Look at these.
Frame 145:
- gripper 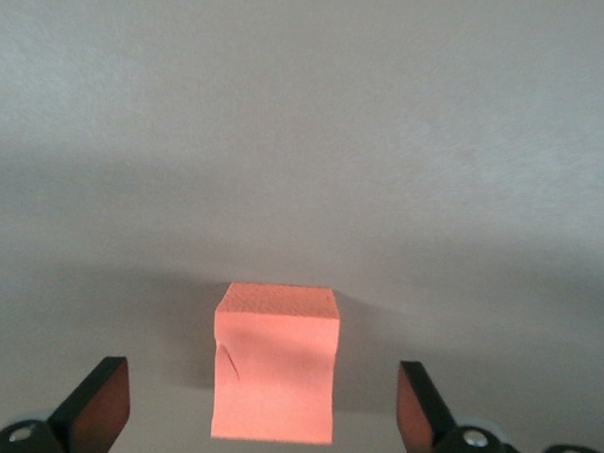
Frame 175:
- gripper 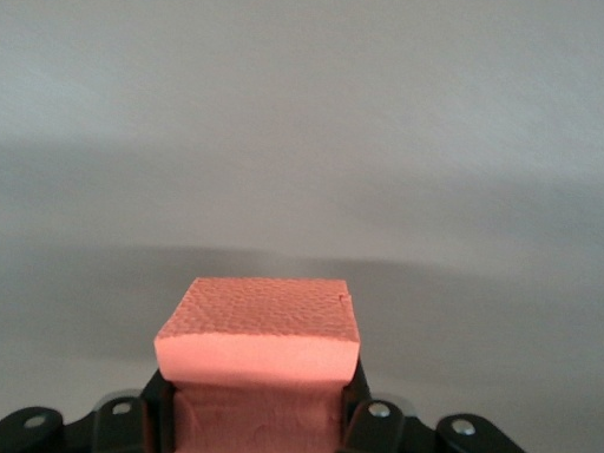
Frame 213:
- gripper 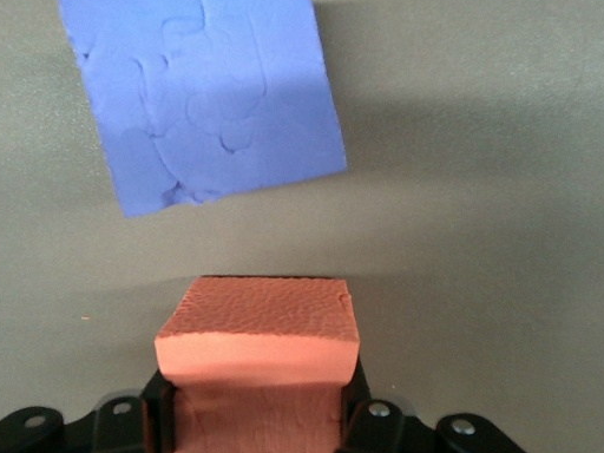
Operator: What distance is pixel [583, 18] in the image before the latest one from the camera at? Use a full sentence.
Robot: Pixel [583, 18] in the image before the latest one sits 24 cm from the camera.
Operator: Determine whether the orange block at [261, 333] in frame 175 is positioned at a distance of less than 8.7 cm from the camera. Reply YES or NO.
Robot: NO
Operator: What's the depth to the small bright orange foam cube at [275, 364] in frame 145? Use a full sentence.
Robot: From the lens, the small bright orange foam cube at [275, 364] in frame 145 is about 21 cm away.
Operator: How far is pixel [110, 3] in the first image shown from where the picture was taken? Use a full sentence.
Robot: Pixel [110, 3] in the first image shown lies at roughly 25 cm from the camera.
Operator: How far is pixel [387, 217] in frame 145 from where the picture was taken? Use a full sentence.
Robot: Relative to the camera, pixel [387, 217] in frame 145 sits at a depth of 26 cm.
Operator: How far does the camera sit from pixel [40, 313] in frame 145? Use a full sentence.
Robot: The scene depth at pixel [40, 313] in frame 145 is 27 cm.
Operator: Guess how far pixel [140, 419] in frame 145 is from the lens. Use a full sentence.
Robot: The distance between the lens and pixel [140, 419] in frame 145 is 28 cm.
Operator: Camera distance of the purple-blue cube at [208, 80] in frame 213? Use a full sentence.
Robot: The purple-blue cube at [208, 80] in frame 213 appears at a camera distance of 11 cm.
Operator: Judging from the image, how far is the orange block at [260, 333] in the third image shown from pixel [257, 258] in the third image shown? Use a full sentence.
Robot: The distance of the orange block at [260, 333] in the third image shown from pixel [257, 258] in the third image shown is about 6 cm.
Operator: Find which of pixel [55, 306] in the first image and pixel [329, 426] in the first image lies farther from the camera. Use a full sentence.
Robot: For pixel [55, 306] in the first image versus pixel [329, 426] in the first image, the deeper object is pixel [55, 306] in the first image.
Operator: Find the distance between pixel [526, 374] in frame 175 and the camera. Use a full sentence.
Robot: Pixel [526, 374] in frame 175 is at a depth of 27 cm.
